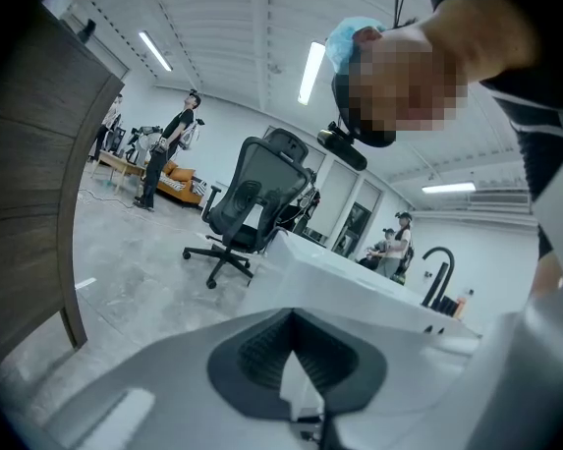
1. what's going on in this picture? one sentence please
it's a tilted wide-angle view of a bright indoor room with an office chair, a white counter with a dark curved faucet, a few people in the background, and someone with a blurred face leaning in close to the camera.
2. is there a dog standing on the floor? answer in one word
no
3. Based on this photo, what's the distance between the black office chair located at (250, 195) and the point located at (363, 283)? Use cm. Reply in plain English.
They're about 83.9 centimetres apart.
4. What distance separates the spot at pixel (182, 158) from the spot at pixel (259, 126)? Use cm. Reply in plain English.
Around 195.6 centimetres.
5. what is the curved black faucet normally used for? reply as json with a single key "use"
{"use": "dispensing water"}
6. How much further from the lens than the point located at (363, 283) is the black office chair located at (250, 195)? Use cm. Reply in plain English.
By about 66.0 centimetres.
